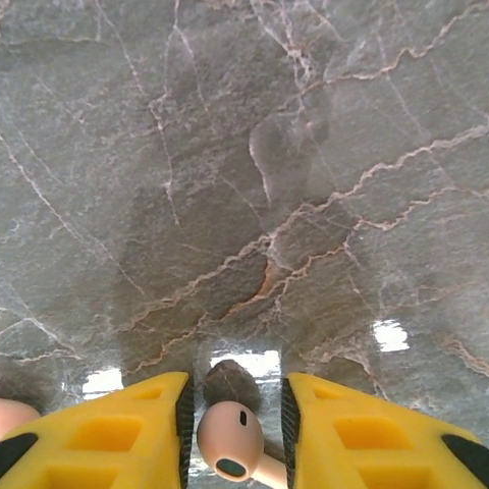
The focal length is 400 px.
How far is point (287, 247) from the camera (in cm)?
8.0
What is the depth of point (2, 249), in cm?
8.2
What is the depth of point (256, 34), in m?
0.067
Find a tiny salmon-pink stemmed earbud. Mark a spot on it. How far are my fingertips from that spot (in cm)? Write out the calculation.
Where the fingertips would meet: at (238, 390), depth: about 9.3 cm
Tiny salmon-pink stemmed earbud: at (229, 432), depth: about 8.4 cm
Forward = object depth - fingertip depth = 8.4 - 9.3 = -0.9 cm
Right of the fingertips: about -0.2 cm
Down from the fingertips: about 0.5 cm
Straight-line distance = sqrt(forward^2 + right^2 + down^2) = sqrt((-0.9)^2 + (-0.2)^2 + 0.5^2) = 1.0 cm
